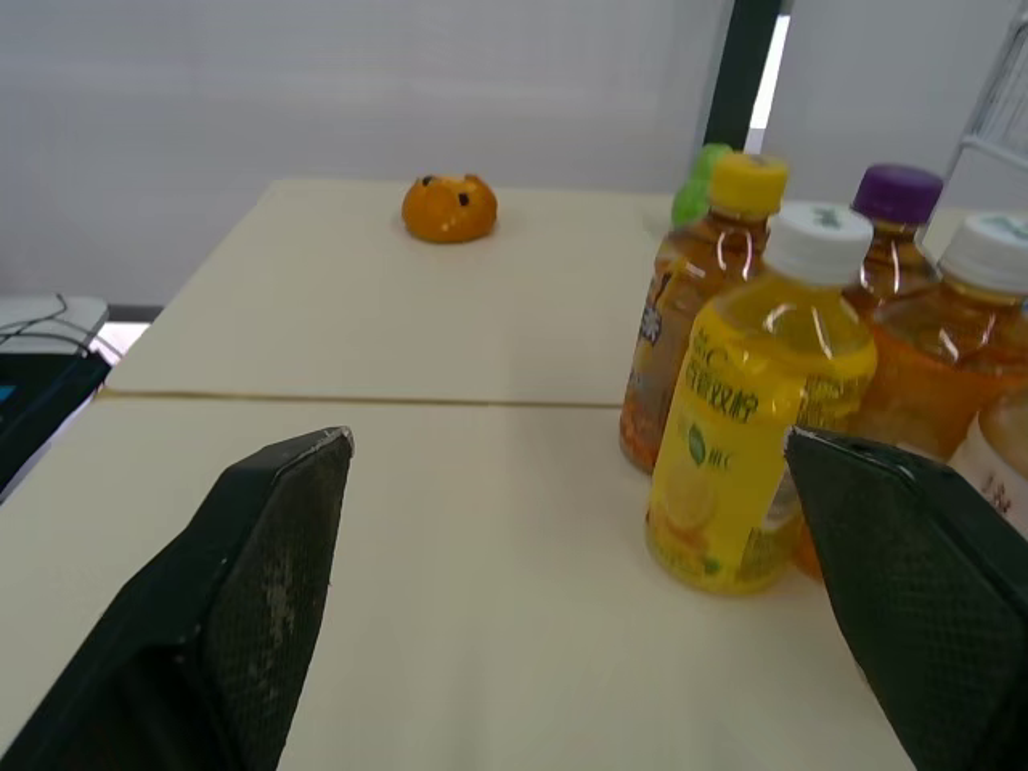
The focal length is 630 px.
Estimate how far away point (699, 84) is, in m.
0.777
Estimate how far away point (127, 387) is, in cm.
35.9
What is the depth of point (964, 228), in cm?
20.1
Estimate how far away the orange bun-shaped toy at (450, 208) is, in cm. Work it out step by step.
Physical size ~ 8.2 cm
Opposite edges: (402, 208), (497, 208)
Size in the image = 497 - 402 = 95 px
Depth = focal length * physical size / size in the image = 630 * 8.2 / 95 = 54.4 cm
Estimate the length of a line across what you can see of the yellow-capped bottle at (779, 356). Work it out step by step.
Physical size ~ 15.1 cm
Opposite edges: (680, 579), (845, 209)
Size in the image = sqrt((845 - 680)**2 + (579 - 209)**2) = 405 px
